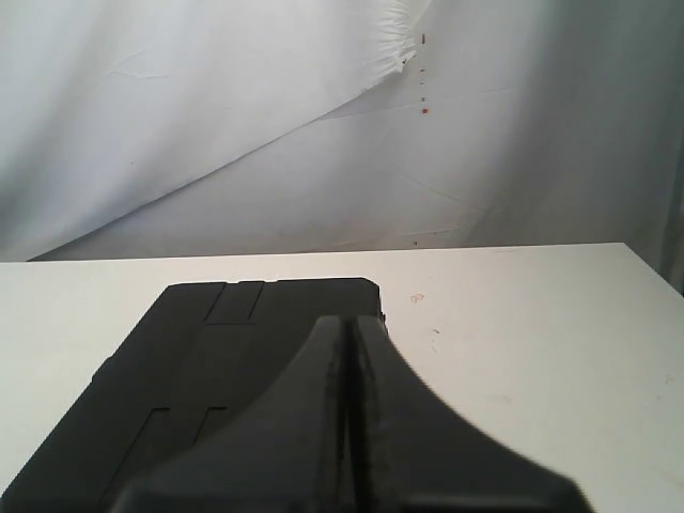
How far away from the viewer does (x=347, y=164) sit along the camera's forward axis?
942mm

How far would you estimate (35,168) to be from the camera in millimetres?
953

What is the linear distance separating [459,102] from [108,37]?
586mm

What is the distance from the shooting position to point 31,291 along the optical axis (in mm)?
653

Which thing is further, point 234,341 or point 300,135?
point 300,135

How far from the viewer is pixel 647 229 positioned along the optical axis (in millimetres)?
959

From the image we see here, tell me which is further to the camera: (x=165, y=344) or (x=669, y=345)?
(x=669, y=345)

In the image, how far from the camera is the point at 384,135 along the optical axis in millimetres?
919

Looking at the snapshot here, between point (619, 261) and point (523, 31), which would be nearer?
point (619, 261)

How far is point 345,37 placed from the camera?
0.855 m

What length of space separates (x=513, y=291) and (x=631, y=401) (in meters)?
0.185

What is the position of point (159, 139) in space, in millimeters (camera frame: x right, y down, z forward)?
(-318, -168, 931)

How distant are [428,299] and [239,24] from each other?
21.91 inches

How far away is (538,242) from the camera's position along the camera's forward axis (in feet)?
3.234

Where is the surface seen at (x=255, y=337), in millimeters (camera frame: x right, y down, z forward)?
(-69, 83, 429)

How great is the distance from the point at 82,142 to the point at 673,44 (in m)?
0.993

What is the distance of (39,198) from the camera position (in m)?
0.976

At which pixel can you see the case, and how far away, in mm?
(214,362), 399 mm
